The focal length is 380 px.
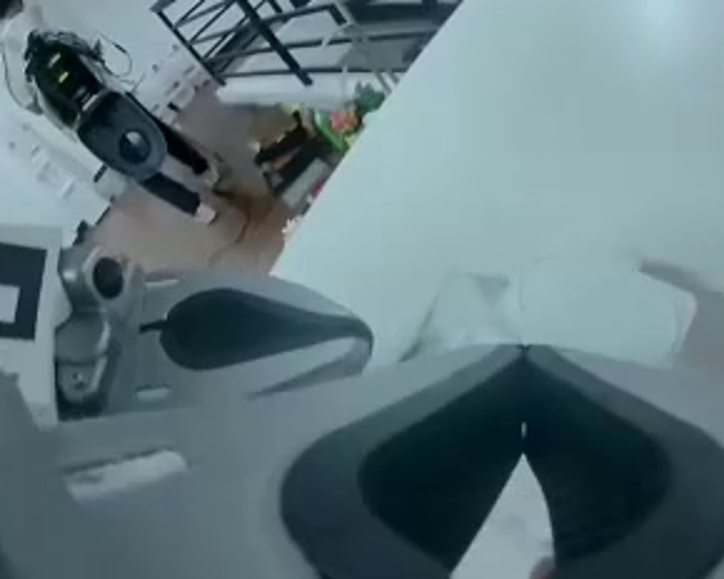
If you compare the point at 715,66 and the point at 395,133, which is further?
the point at 395,133

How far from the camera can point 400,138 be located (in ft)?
1.275

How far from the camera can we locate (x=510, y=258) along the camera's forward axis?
0.861 feet

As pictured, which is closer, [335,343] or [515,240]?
[335,343]

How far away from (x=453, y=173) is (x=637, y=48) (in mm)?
225

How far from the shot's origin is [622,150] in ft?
0.743

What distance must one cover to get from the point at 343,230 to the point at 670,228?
0.291 meters

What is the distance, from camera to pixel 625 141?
22.7cm

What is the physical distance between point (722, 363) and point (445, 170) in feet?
0.882

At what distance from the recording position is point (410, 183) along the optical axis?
0.354 metres

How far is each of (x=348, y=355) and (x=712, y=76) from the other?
346 mm

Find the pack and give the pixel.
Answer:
(572, 315)

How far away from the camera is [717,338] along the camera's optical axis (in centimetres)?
15.9

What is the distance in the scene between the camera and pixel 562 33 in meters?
0.303

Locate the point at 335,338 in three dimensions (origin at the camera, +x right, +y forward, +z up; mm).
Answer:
(-12, 196, -23)

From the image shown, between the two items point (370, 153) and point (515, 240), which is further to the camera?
point (370, 153)

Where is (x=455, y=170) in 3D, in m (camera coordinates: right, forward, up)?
(0.080, 0.325, 0.104)

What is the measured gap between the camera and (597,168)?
0.237 meters
